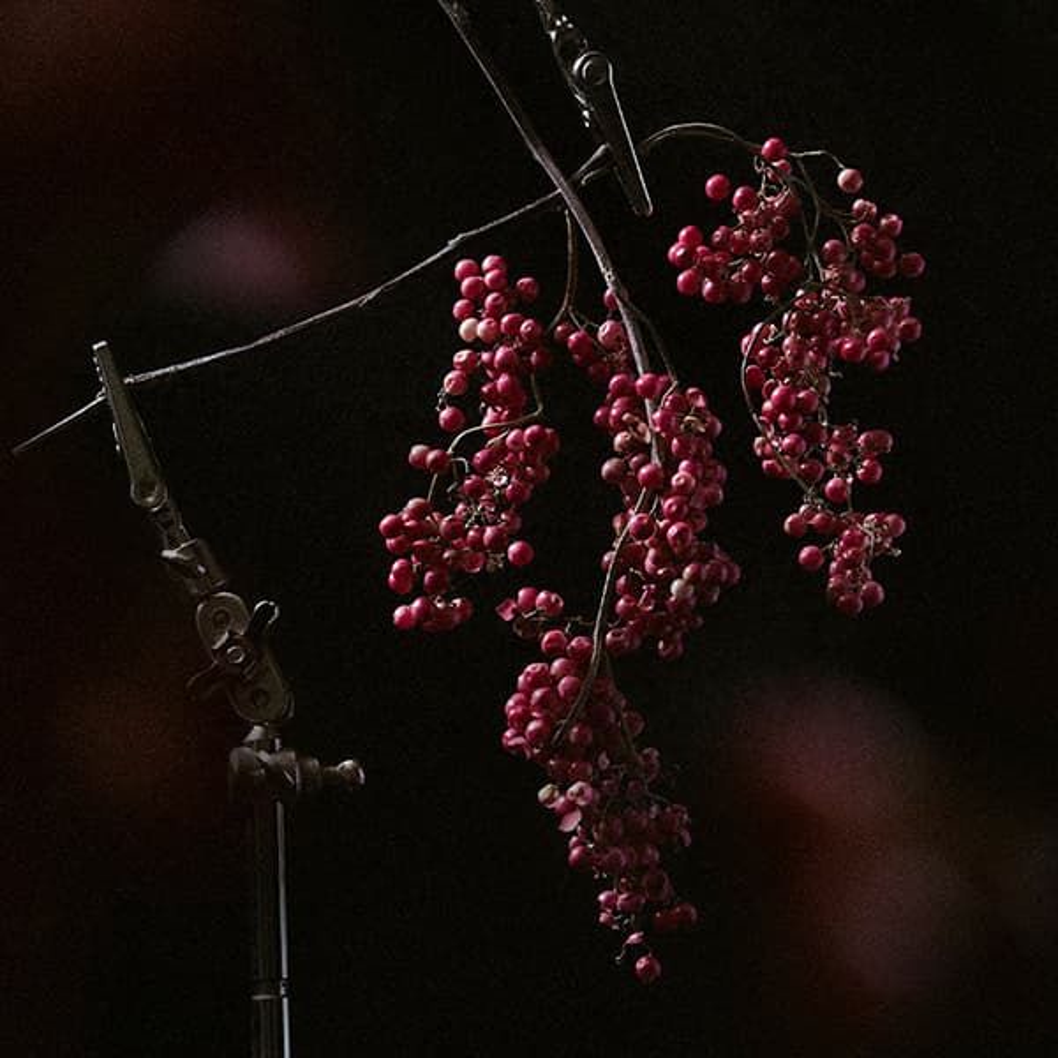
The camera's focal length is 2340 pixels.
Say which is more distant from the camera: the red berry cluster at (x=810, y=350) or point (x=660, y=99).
Point (x=660, y=99).
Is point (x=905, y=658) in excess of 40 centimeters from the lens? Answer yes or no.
Yes.
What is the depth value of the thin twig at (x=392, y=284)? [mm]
Approx. 520 millimeters.
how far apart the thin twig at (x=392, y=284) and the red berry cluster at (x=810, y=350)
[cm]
Approx. 9.4 centimeters.
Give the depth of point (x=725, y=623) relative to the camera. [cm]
Approx. 57.1 centimeters.
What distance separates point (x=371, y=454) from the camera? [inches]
Approx. 22.9 inches.
